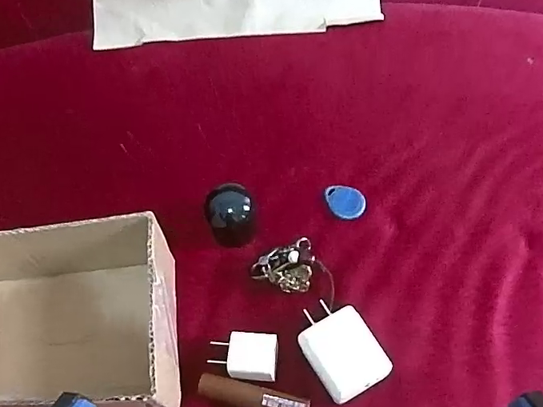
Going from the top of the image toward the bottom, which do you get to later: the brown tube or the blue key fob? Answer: the brown tube
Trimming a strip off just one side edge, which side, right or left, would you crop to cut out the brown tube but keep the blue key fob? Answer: left
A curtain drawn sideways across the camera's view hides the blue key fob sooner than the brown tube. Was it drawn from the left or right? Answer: right
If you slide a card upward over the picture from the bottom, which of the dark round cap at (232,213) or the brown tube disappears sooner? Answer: the brown tube
